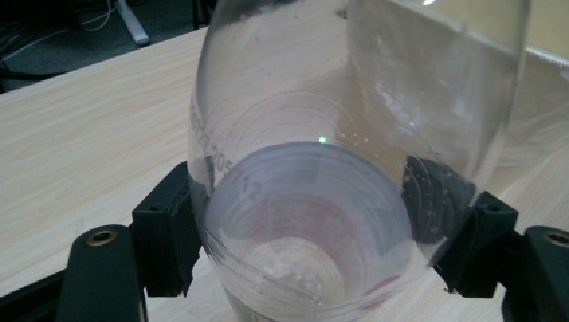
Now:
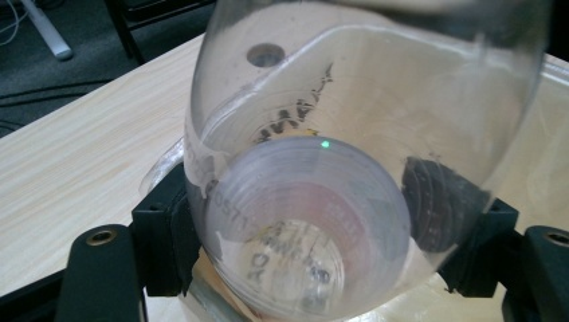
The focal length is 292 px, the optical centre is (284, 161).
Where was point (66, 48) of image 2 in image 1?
[145, 37]
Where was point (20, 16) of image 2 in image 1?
[112, 9]
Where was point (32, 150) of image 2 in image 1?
[183, 50]
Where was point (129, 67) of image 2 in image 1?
hidden
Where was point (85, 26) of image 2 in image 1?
[161, 21]
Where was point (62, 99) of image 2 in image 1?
hidden
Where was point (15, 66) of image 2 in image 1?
[102, 47]
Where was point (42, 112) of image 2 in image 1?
hidden
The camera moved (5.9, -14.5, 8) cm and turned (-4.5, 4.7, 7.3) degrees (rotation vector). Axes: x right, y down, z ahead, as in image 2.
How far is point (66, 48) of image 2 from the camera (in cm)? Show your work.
Match in image 1: (145, 37)
Lens distortion: small
Corrected for the turn = (145, 37) rotated by (4.5, -4.7, -7.3) degrees = (91, 24)
Shift in x = 91 - 66 = 25 px
Pixels from centre = 91 - 284 = -193 px
Depth = (focal length * move right - pixels from centre * move ahead) / shift = (292 * 5.9 - (-193) * 8) / 25 = (1722.8 - (-1544)) / 25 = 3266.8 / 25 = 130.7 cm
